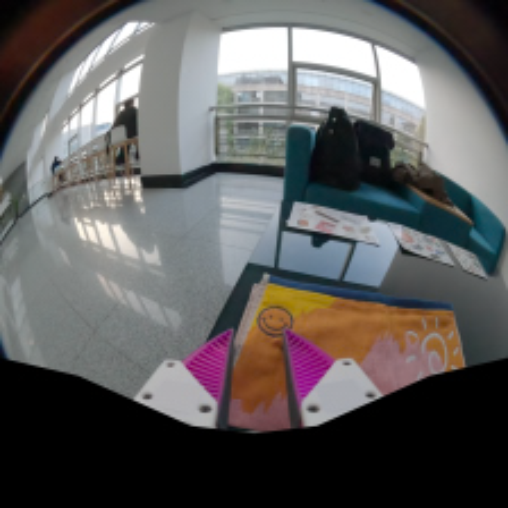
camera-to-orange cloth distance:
16.6 cm
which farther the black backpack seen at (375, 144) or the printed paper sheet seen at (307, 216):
the black backpack
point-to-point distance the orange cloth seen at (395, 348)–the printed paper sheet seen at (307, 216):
35.7 cm
